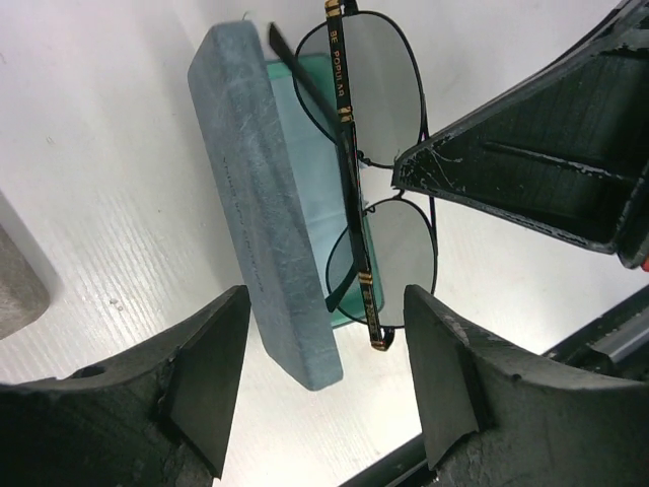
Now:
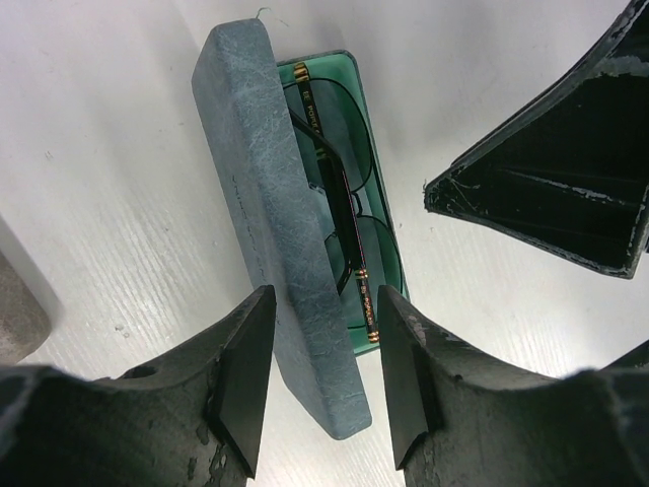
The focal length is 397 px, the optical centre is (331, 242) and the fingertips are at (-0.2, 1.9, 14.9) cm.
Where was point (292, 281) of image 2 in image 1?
[275, 245]
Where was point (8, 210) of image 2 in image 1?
[10, 189]
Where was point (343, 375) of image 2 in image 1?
[318, 331]
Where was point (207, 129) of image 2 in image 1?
[201, 116]
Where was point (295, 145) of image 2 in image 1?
[280, 129]
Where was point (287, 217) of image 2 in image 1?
[272, 190]
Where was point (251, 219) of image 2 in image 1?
[240, 195]
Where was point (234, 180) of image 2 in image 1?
[225, 160]
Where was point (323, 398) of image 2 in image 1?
[300, 351]
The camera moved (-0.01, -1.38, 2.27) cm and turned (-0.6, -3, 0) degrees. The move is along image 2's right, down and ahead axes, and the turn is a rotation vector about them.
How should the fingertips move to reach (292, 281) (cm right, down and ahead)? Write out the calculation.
Same point in image 1: (275, 245)
Lens distortion: small
With the camera's turn undone = (275, 245) rotated by (0.6, 3, 0) degrees = (296, 241)
Shift in y = 241 - 281 = -40 px
Pixels from centre = 241 - 242 = -1 px
Depth = (focal length * move down - pixels from centre * move ahead) / shift = (397 * (-1.38) - (-1) * 2.27) / (-40) = (-547.86 - (-2.27)) / (-40) = -545.59 / (-40) = 13.6 cm
Right of the camera = (x - centre x) * depth / focal length = (292 - 331) * 13.6 / 397 = -1.3 cm
Down from the camera = (y - centre y) * depth / focal length = (281 - 242) * 13.6 / 397 = 1.3 cm
From the fingertips = (right, down, depth) - fingertips = (-1.3, 1.3, 13.6) - (-0.2, 1.9, 14.9) = (-1.1, -0.6, -1.3) cm
Between the fingers? maybe
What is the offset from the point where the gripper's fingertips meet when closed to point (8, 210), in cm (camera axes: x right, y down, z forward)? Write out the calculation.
Same point in image 1: (10, 189)
Lens distortion: small
With the camera's turn undone = (10, 189) rotated by (0.6, 3, 0) degrees = (43, 187)
Shift in x = 43 - 8 = 35 px
Pixels from centre = 43 - 331 = -288 px
Depth = (focal length * move right - pixels from centre * move ahead) / shift = (397 * (-0.01) - (-288) * 2.27) / 35 = (-3.97 - (-653.76)) / 35 = 649.79 / 35 = 18.6 cm
Right of the camera ~ -15.3 cm
Down from the camera ~ -1.5 cm
From the fingertips = (right, down, depth) - fingertips = (-15.3, -1.5, 18.6) - (-0.2, 1.9, 14.9) = (-15.1, -3.4, 3.7) cm
Between the fingers? no
